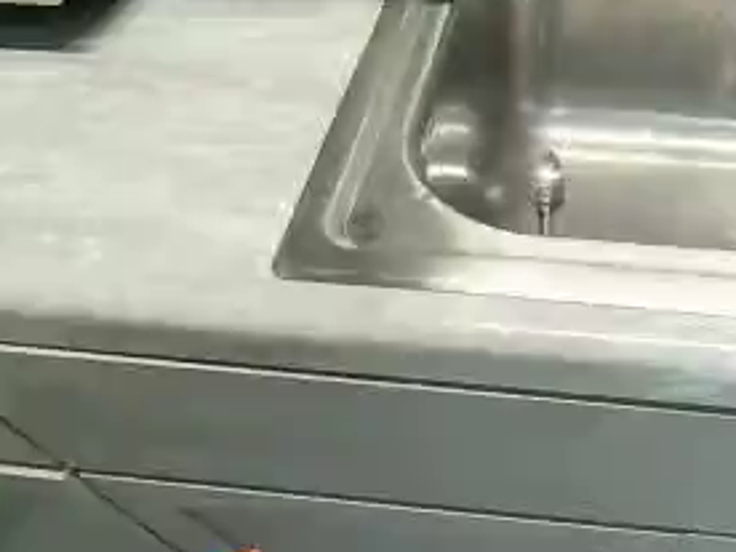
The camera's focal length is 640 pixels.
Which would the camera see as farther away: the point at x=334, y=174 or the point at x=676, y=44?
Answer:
point at x=676, y=44
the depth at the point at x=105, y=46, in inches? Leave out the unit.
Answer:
19.3
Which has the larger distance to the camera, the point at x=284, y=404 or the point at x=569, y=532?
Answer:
point at x=569, y=532
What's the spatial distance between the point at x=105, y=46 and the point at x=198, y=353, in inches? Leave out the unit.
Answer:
9.7
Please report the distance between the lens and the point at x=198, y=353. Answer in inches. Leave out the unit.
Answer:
13.2
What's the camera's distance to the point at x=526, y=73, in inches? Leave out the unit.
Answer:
25.3
